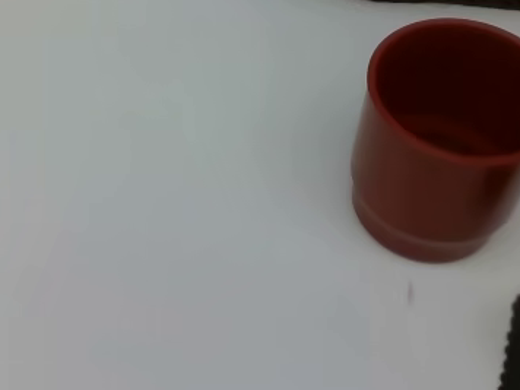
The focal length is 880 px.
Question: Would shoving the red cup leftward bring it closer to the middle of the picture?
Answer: yes

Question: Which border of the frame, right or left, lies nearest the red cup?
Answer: right

